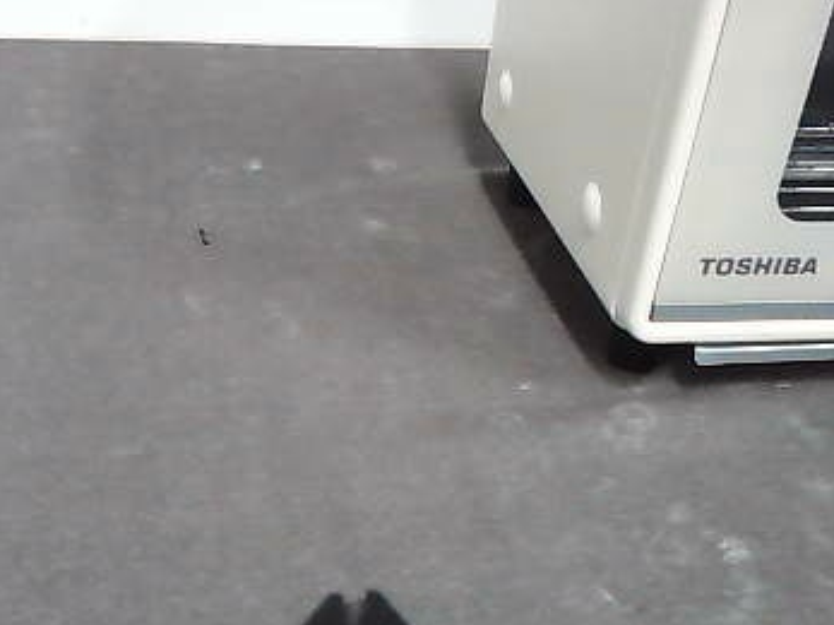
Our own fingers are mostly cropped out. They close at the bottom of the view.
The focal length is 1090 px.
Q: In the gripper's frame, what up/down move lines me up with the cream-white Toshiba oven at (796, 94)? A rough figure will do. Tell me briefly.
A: It's 30 mm up in the gripper's frame.
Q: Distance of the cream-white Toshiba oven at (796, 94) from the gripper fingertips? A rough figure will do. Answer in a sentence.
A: The cream-white Toshiba oven at (796, 94) sits 268 mm from the gripper's fingertips.
